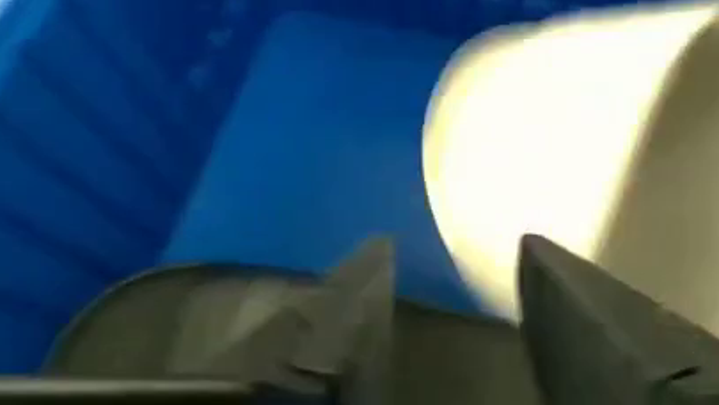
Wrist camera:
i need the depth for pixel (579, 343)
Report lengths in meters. 0.075 m.
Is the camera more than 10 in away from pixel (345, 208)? Yes.
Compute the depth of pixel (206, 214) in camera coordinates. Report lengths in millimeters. 420 mm.
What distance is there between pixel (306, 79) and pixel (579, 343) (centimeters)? 40.3 cm.
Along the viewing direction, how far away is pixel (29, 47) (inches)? 10.5 in.
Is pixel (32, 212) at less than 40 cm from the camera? Yes.
